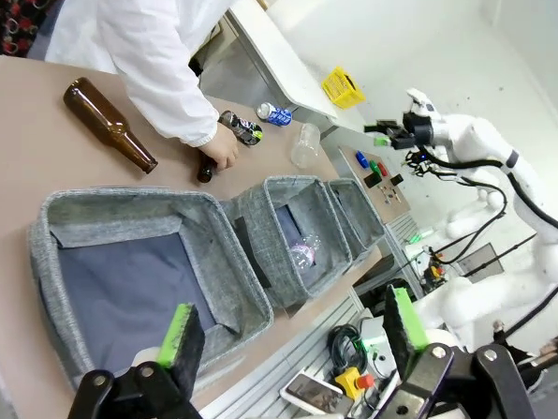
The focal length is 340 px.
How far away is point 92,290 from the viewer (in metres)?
0.360

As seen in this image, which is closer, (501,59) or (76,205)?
(76,205)

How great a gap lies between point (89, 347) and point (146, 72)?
1.279ft

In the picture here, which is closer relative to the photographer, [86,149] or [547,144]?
[86,149]

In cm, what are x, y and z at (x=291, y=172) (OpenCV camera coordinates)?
(3.5, -10.1, 93.4)

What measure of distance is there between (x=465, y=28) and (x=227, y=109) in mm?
3142

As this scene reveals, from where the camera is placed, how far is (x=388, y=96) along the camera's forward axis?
320.3 cm

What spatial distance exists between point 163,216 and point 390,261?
1906 millimetres

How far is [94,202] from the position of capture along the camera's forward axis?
1.194 feet

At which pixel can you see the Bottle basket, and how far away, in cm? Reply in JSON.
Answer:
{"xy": [71, 228], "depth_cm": 36.8}

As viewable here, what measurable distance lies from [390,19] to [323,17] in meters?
0.645

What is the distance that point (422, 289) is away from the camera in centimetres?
196.3

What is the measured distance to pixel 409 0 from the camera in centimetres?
199.9

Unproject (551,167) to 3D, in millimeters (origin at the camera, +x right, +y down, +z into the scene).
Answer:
(2616, -414, 2488)

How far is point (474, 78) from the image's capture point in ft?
9.057

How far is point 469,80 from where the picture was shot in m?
2.784

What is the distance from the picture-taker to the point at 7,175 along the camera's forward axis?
324mm
